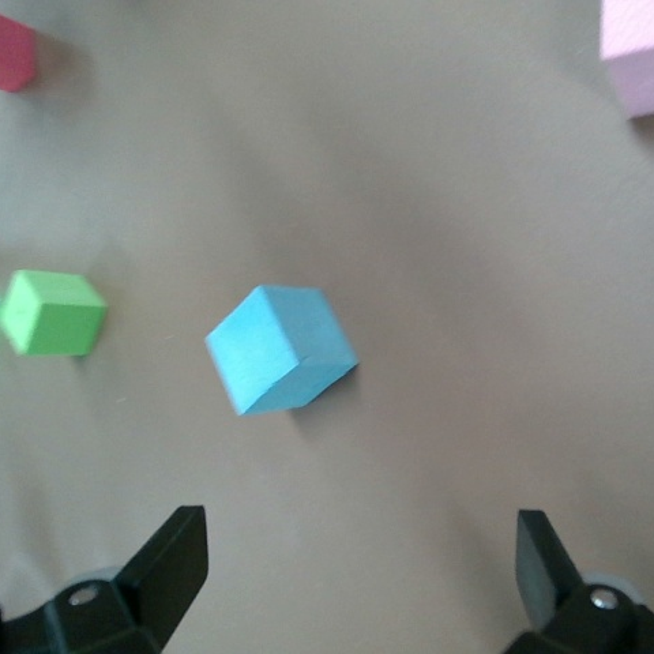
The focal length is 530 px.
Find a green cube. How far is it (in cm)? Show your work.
Position in the image: (53, 312)
Opposite edges: (2, 310), (102, 318)
Size in pixels = √((102 - 2)² + (318 - 310)²) = 100 px
Physical size ≈ 9.7 cm
Distance = focal length · physical size / size in pixels = 530 · 9.7 / 100 = 51.4 cm
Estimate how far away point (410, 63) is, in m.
0.340
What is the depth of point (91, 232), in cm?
55.0
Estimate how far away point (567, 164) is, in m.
0.284
